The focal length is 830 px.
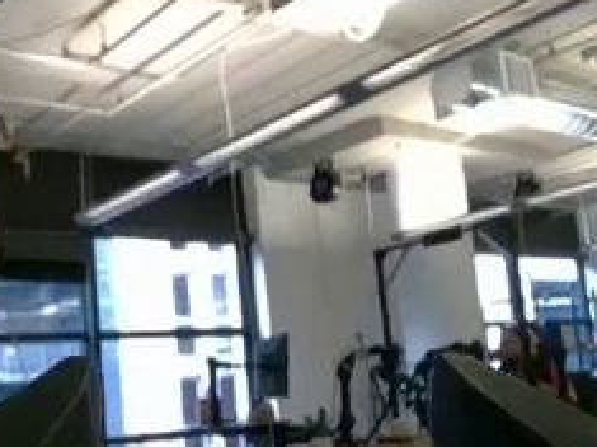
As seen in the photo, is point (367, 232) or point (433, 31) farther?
point (367, 232)

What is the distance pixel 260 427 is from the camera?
14.081 feet

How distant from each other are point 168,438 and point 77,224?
1312 mm

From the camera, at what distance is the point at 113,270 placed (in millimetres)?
4681

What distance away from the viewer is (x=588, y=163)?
4970 mm

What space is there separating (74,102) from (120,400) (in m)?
1.665

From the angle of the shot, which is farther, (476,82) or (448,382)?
(476,82)

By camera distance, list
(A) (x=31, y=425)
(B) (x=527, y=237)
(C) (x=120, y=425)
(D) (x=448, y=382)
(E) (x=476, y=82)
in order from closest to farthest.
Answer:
(A) (x=31, y=425)
(D) (x=448, y=382)
(E) (x=476, y=82)
(C) (x=120, y=425)
(B) (x=527, y=237)

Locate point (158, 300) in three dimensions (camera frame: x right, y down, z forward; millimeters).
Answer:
(-813, 447, 4720)

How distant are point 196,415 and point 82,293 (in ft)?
3.102

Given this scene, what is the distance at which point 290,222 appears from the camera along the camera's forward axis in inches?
193.72

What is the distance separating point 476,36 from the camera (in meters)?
3.370

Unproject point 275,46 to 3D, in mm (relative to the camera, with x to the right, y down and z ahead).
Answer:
(-115, -805, 3844)

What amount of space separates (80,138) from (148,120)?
423mm

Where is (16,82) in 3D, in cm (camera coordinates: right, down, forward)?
(-132.4, -66.2, 379.0)

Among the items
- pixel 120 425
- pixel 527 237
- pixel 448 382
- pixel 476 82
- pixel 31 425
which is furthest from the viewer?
pixel 527 237

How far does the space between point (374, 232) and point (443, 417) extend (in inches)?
195.16

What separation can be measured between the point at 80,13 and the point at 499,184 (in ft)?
8.802

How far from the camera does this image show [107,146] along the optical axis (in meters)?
4.598

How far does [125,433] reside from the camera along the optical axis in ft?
14.750

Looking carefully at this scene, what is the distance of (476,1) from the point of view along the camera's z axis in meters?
3.637

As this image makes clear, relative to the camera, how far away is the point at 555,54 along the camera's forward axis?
412.4cm
